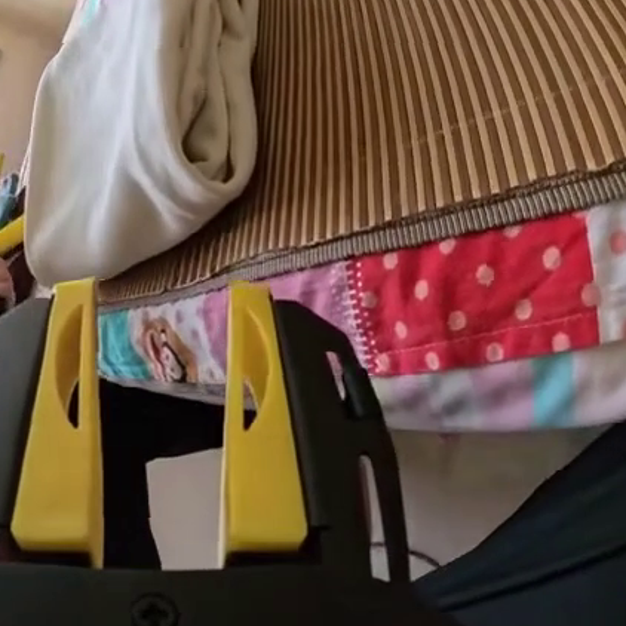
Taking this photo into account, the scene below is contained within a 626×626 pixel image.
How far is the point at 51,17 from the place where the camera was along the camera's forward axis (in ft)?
4.76

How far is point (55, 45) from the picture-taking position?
5.137ft

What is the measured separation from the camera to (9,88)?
4.581ft

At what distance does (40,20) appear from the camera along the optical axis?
144.4cm

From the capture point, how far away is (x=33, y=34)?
1482 mm

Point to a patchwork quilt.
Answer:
(511,281)
